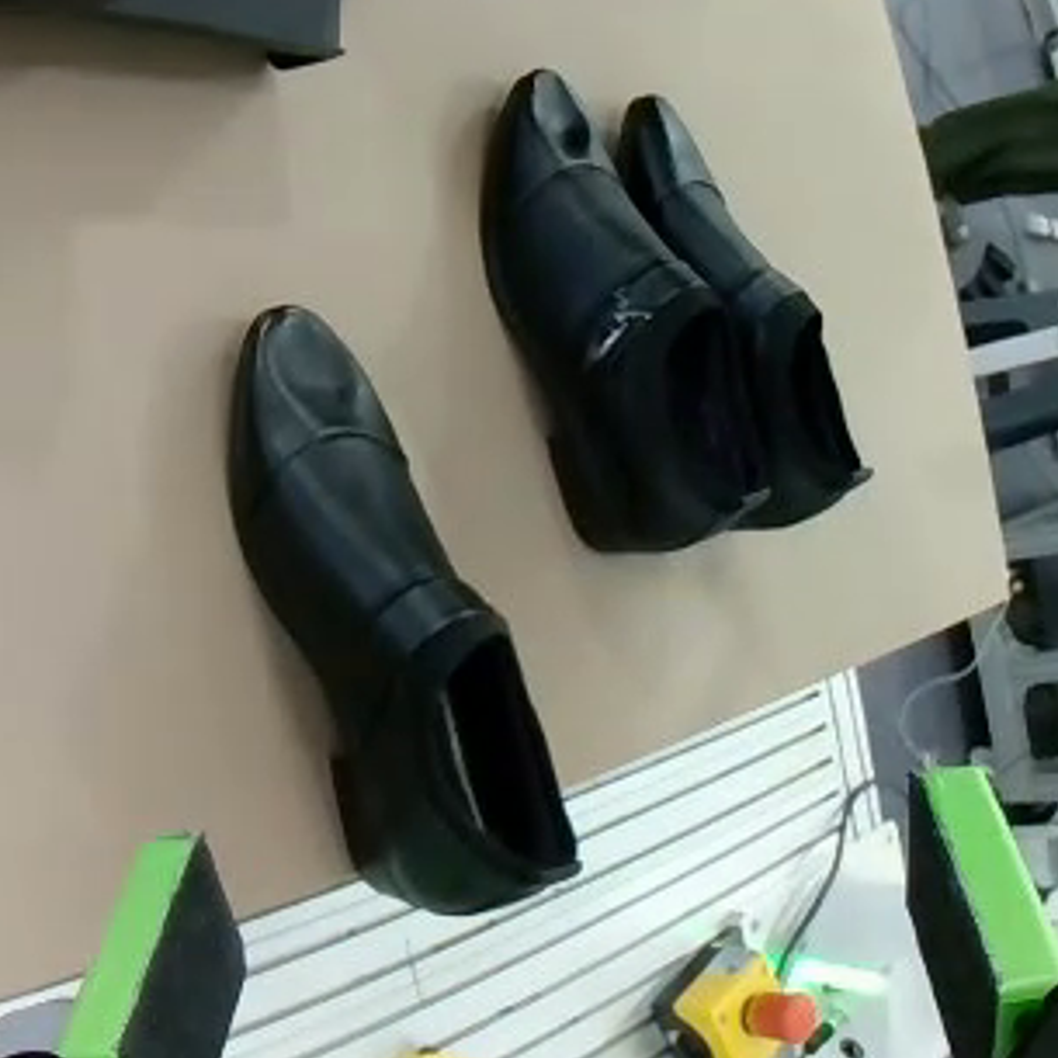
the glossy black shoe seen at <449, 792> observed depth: 0.479 m
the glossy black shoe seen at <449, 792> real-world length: 0.268 m
